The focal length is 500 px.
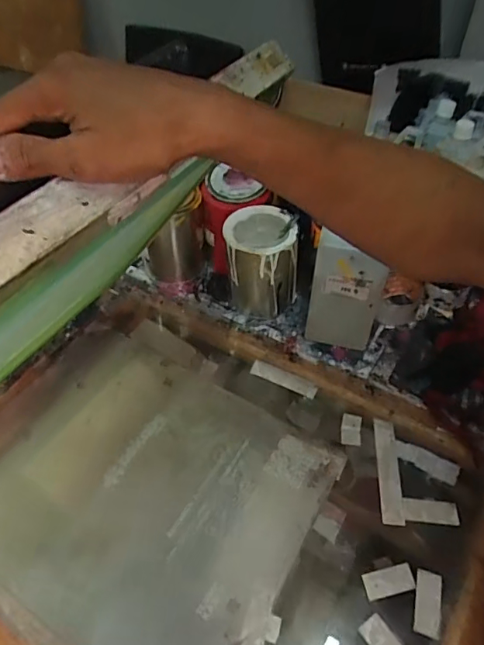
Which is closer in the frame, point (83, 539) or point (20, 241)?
point (20, 241)

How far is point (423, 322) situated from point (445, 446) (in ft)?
0.696

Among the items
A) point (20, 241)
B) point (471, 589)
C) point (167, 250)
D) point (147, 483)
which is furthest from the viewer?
point (167, 250)

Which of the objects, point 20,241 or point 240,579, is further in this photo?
point 240,579

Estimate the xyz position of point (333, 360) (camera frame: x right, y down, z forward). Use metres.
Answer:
(0.136, 0.056, 0.738)

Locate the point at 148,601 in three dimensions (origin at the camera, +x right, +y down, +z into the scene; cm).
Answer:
(-9.8, 29.2, 52.1)

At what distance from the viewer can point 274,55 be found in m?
0.405

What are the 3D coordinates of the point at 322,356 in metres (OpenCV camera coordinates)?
(0.119, 0.051, 0.742)

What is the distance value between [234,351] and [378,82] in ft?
1.760

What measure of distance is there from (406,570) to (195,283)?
51.3 cm

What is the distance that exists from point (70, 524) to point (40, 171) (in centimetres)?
45.5

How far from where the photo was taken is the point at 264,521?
57.7 centimetres

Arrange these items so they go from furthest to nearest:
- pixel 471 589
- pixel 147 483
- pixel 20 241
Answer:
pixel 147 483 → pixel 471 589 → pixel 20 241

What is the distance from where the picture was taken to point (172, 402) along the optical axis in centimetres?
67.8

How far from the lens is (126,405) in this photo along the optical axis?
67.1 centimetres

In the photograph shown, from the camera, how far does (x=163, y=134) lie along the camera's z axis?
0.888 ft

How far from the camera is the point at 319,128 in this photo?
0.309m

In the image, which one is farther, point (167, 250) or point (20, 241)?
point (167, 250)

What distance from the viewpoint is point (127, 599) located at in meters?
0.521

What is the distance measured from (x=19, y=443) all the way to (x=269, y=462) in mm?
322

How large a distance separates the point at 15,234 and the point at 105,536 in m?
0.433

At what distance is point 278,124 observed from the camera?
11.60 inches

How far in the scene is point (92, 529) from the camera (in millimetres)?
580
